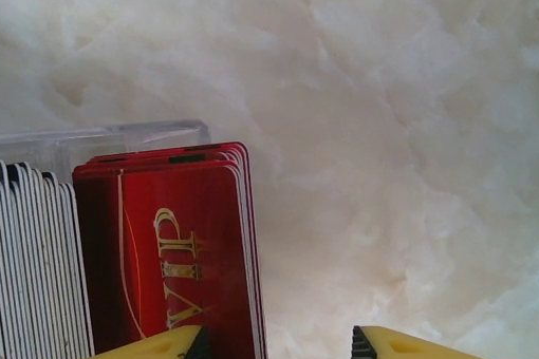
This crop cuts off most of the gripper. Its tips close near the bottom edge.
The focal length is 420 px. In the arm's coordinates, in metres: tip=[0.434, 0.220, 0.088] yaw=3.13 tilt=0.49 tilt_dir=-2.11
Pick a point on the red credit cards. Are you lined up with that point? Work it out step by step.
Red credit cards: pixel (169, 248)
Spot straight below the gripper: (282, 345)
Offset right in the image ≈ -0.024 m
Offset up in the image ≈ 0.022 m
Image right, in the arm's axes = (cos(yaw), sin(yaw)) = (cos(3.13), sin(3.13)) = (-1.000, 0.012)
Image up, in the arm's axes = (-sin(yaw), cos(yaw)) = (-0.012, -1.000)
Move = offset right × image right + offset up × image up = -0.024 × (-1.000, 0.012) + 0.022 × (-0.012, -1.000) = (0.024, -0.022) m
Target = tip + move = (0.434, 0.220) + (0.024, -0.022) = (0.458, 0.198) m
Length of the move = √(0.024² + (-0.022)²) = 0.033 m
Lined up (within 0.02 m)? 0.033 ≥ 0.02, so no
